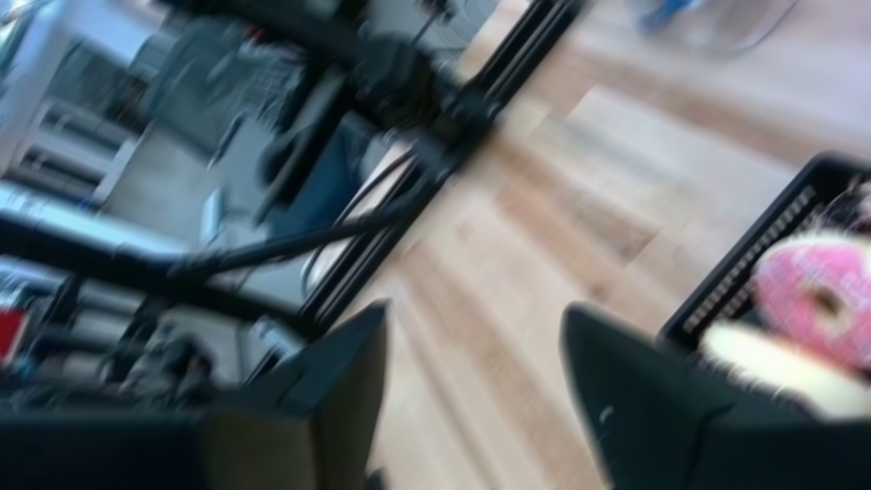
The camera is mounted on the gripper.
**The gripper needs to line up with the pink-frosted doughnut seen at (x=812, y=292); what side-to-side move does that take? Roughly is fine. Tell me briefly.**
For the pink-frosted doughnut seen at (x=812, y=292): 213 mm right.

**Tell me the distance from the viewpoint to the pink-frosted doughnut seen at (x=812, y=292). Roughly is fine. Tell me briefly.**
Around 260 mm.

